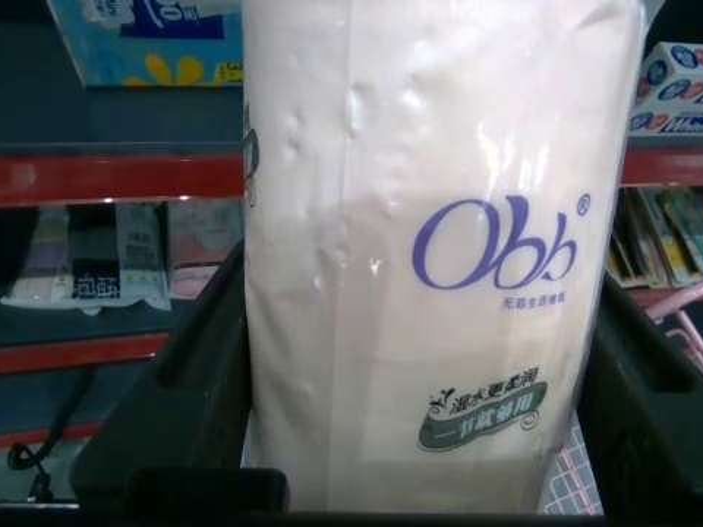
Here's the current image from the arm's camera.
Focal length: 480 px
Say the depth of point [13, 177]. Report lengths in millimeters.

Approximately 361 millimeters.

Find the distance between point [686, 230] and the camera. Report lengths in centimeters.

Approximately 95.6 centimeters.

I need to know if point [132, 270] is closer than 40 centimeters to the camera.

Nope.

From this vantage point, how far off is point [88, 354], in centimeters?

Approximately 71.7 centimeters.

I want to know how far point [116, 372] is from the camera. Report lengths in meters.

Approximately 1.046 meters.

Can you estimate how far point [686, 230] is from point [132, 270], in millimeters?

Approximately 1044 millimeters.

